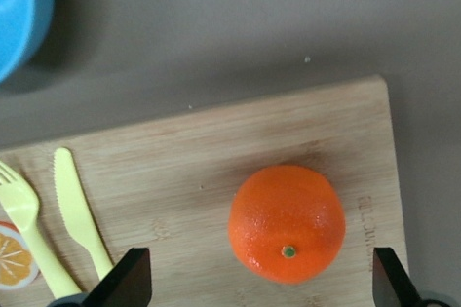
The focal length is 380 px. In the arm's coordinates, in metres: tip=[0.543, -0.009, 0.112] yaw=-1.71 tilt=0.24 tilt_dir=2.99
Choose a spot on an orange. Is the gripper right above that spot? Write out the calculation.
Orange: at (286, 223)
Going straight down, the gripper lands at: (270, 175)
Gap right in the image ≈ 0.010 m
Gap up in the image ≈ -0.020 m
Image right, in the arm's axes = (cos(yaw), sin(yaw)) = (cos(-1.71), sin(-1.71)) = (-0.139, -0.990)
Image up, in the arm's axes = (-sin(yaw), cos(yaw)) = (0.990, -0.139)
Move = gap right * image right + gap up * image up = 0.010 * (-0.139, -0.990) + (-0.020) * (0.990, -0.139) = (-0.021, -0.007) m
Goal = tip + move = (0.543, -0.009) + (-0.021, -0.007) = (0.522, -0.016) m
Distance to move = sqrt((-0.021)^2 + (-0.007)^2) = 0.022 m
Lined up (within 0.02 m)? 0.022 >= 0.02, so no
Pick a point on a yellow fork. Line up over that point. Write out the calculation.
Yellow fork: at (16, 208)
Going straight down, the gripper lands at: (270, 175)
Gap right in the image ≈ -0.183 m
Gap up in the image ≈ -0.035 m
Image right, in the arm's axes = (cos(yaw), sin(yaw)) = (cos(-1.71), sin(-1.71)) = (-0.139, -0.990)
Image up, in the arm's axes = (-sin(yaw), cos(yaw)) = (0.990, -0.139)
Move = gap right * image right + gap up * image up = -0.183 * (-0.139, -0.990) + (-0.035) * (0.990, -0.139) = (-0.009, 0.186) m
Goal = tip + move = (0.543, -0.009) + (-0.009, 0.186) = (0.534, 0.177) m
Distance to move = sqrt((-0.009)^2 + 0.186^2) = 0.186 m
Lined up already (within 0.02 m)? 0.186 >= 0.02, so no
